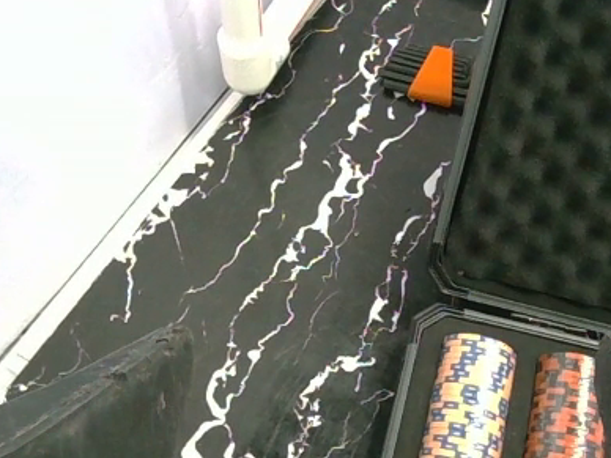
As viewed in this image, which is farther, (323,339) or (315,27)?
(315,27)

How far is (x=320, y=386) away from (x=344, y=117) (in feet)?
0.642

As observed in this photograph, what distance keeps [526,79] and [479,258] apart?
0.100 m

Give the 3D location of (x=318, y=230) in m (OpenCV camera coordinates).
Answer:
(0.010, 0.001, 0.446)

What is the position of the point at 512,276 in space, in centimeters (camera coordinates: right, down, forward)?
(11.6, 2.6, 36.9)

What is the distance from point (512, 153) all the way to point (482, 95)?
36 mm

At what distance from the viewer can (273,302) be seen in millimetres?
423

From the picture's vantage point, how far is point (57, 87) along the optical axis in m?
0.387

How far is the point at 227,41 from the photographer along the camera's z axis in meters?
0.446

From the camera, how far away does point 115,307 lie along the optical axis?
1.397ft

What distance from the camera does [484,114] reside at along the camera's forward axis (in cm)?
35.2

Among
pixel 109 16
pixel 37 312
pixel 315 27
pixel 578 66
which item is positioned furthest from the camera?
pixel 315 27

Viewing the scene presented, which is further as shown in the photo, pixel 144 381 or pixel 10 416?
pixel 144 381

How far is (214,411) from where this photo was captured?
392 millimetres

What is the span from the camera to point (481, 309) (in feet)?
1.189

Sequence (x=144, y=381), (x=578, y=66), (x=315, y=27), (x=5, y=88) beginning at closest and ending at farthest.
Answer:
(x=144, y=381) → (x=578, y=66) → (x=5, y=88) → (x=315, y=27)

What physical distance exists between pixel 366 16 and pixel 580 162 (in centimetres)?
24.7

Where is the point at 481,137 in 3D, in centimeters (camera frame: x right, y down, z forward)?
(9.3, -4.8, 35.5)

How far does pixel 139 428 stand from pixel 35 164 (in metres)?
0.304

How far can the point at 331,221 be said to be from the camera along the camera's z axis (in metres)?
0.449

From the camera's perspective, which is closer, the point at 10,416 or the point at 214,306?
the point at 10,416

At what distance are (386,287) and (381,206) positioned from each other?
59 mm

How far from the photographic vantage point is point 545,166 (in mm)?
354
